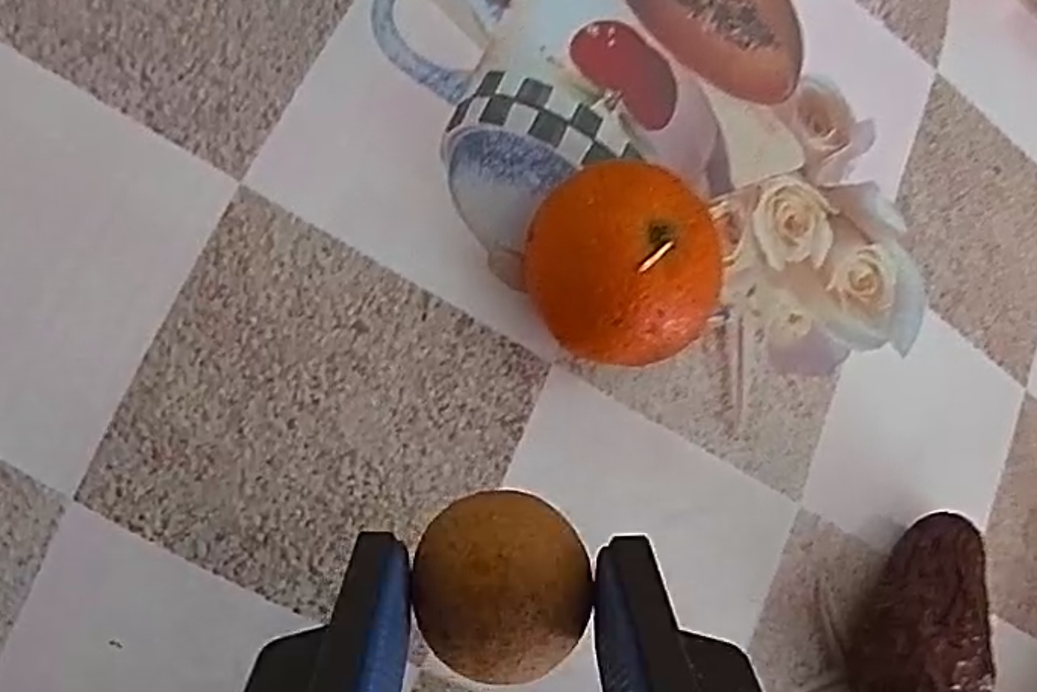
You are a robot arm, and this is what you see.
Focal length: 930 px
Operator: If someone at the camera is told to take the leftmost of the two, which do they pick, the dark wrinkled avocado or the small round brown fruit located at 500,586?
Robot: the small round brown fruit
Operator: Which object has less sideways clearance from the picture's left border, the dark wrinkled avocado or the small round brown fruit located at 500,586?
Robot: the small round brown fruit
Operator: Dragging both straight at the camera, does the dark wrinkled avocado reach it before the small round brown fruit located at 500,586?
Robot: no
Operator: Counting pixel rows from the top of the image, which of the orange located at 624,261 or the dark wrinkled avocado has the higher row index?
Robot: the dark wrinkled avocado
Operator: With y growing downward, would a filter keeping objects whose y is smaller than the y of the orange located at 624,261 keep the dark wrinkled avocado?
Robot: no
